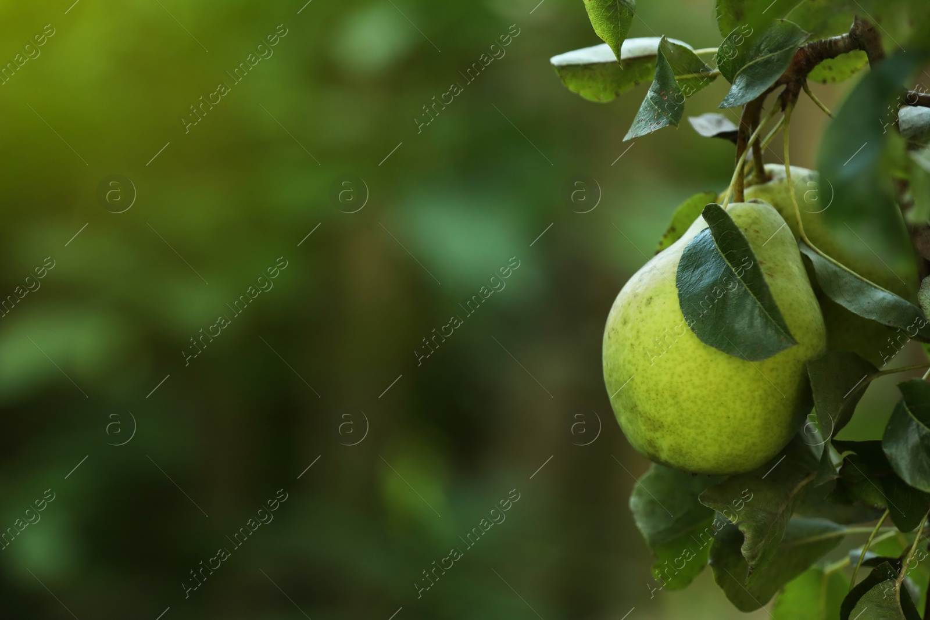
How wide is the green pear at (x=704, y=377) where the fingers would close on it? around 7cm
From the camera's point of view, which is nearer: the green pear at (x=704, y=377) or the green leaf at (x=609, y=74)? the green pear
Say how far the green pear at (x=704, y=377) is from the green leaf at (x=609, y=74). around 12cm
